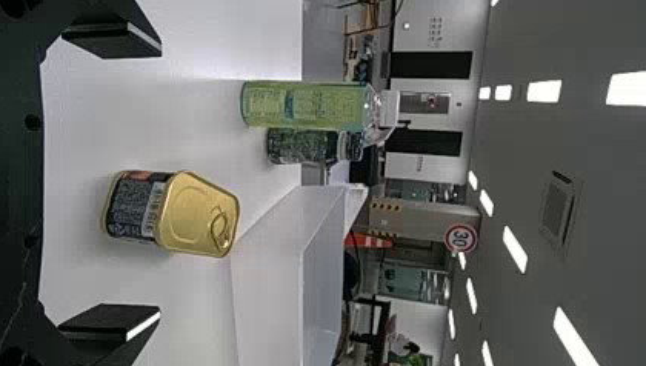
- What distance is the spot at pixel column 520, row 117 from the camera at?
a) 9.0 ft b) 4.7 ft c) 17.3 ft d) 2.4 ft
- c)
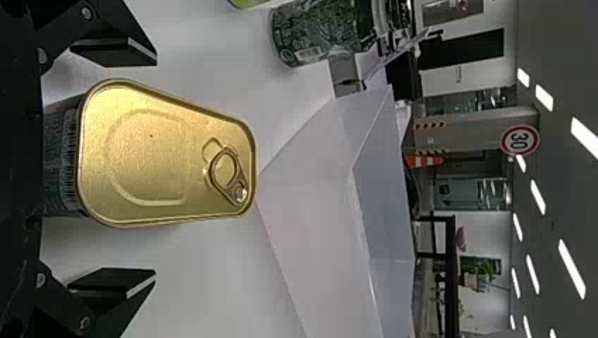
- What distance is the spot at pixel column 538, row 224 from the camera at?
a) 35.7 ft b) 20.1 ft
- b)
